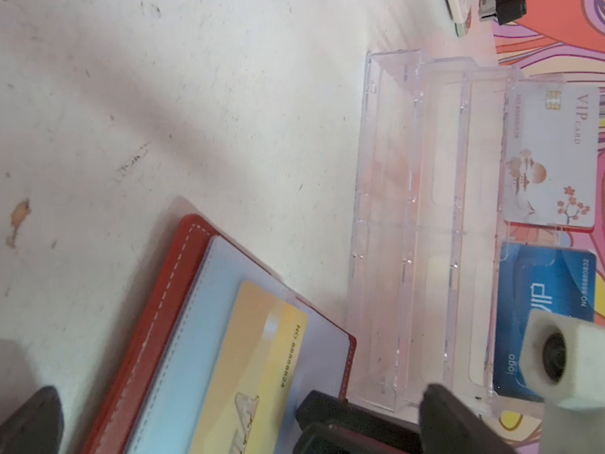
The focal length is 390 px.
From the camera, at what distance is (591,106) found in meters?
0.279

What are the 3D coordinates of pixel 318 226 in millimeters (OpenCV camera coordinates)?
(7, -1, 215)

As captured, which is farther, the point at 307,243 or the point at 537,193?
the point at 537,193

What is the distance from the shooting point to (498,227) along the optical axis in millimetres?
281

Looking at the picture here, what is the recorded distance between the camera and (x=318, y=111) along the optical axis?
0.671 ft

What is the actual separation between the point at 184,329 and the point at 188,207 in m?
0.038

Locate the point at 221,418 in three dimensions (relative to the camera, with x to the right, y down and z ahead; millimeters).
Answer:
(-31, 66, 150)

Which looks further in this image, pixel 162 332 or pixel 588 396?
pixel 588 396

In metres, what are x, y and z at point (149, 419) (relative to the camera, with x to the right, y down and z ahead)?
(-0.048, 0.055, 0.120)

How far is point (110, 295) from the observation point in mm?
109

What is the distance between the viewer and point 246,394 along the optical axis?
0.162m

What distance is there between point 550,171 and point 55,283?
0.294m

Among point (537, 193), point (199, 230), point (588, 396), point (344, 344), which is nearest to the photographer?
point (199, 230)

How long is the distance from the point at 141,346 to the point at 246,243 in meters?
0.059

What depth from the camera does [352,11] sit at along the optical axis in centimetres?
22.9

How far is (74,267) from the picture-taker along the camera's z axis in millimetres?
99

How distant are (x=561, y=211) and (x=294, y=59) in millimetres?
208

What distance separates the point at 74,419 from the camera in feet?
0.343

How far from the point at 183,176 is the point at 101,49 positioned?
4.5 cm

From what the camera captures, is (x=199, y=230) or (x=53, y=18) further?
(x=199, y=230)

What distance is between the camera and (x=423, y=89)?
256 mm

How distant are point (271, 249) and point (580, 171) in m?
0.221

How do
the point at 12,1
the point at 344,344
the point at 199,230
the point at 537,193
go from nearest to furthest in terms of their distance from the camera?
the point at 12,1 < the point at 199,230 < the point at 344,344 < the point at 537,193
